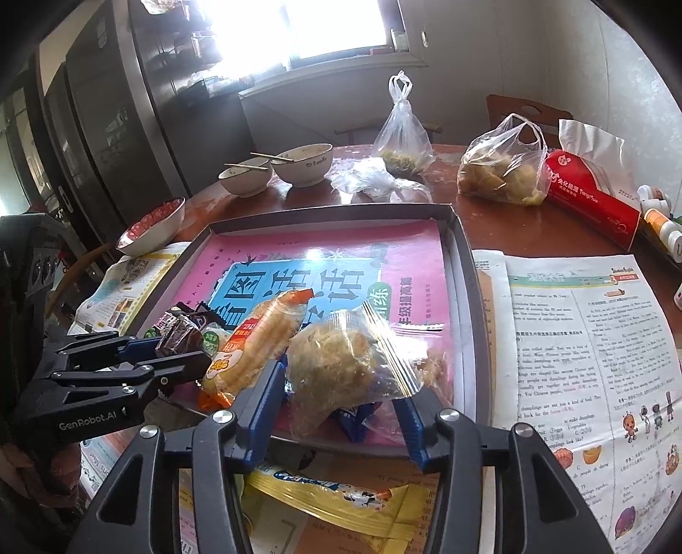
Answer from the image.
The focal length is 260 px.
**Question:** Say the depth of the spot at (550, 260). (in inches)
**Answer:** 8.2 inches

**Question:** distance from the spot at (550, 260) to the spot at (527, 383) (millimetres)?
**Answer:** 152 millimetres

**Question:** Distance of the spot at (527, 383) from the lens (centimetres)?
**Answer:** 14.1 centimetres

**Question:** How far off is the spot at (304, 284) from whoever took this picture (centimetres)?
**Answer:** 23.5 centimetres

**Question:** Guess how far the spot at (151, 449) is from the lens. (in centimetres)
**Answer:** 5.3 centimetres

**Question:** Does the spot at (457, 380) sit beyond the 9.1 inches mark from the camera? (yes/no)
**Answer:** no

